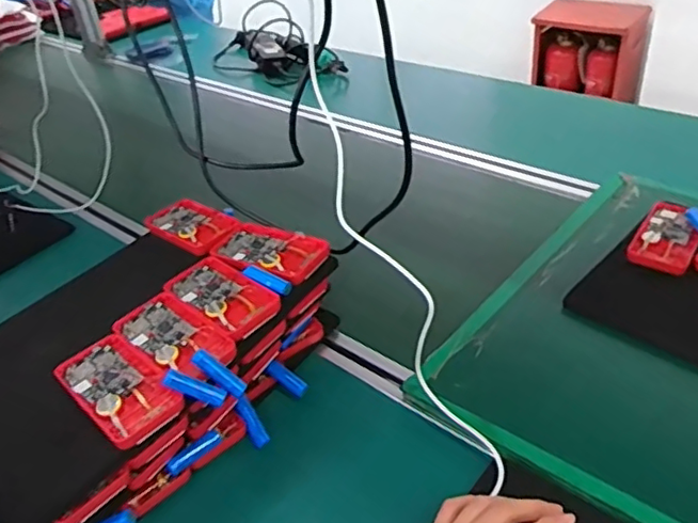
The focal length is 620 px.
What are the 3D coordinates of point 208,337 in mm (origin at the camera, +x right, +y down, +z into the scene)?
(-126, 68, 559)

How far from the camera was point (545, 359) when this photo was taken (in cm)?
62.9

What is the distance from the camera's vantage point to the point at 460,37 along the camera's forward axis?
2565 mm

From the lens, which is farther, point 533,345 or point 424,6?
point 424,6

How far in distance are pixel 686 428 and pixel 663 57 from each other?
171.9 centimetres

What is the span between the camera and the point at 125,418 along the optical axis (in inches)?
19.68

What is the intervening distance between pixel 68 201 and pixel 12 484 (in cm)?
61.0

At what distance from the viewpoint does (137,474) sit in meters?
0.510

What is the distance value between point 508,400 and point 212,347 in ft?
0.926

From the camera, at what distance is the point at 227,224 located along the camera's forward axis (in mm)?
709

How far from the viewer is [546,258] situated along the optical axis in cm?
73.7

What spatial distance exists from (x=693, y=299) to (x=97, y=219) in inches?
32.53

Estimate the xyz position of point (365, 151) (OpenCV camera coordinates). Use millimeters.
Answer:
(29, -192, 1085)

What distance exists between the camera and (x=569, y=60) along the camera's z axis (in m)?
2.266

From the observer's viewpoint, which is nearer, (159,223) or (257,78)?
(159,223)

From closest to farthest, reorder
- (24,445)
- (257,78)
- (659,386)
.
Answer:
(24,445), (659,386), (257,78)

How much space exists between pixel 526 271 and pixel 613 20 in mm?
1746

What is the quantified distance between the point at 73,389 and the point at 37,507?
9.7cm

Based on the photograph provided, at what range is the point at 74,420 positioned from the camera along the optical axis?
0.513m

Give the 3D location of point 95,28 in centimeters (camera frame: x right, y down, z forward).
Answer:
(-66.7, -61.4, 164.4)

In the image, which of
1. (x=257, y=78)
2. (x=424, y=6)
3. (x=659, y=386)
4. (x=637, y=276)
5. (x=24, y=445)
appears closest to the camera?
(x=24, y=445)

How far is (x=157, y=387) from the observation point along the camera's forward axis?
20.50 inches

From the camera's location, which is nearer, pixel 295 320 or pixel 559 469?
pixel 559 469
